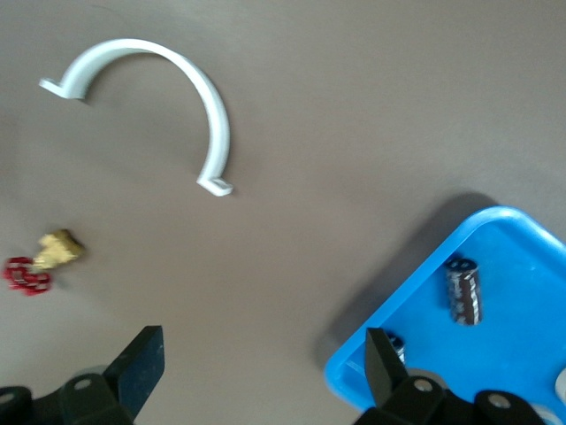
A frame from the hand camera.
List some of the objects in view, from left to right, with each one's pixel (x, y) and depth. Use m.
gold metallic object: [60, 248]; 0.371 m
white curved plastic handle: [75, 81]; 0.317 m
black battery: [463, 286]; 0.322 m
blue plastic tray: [519, 345]; 0.366 m

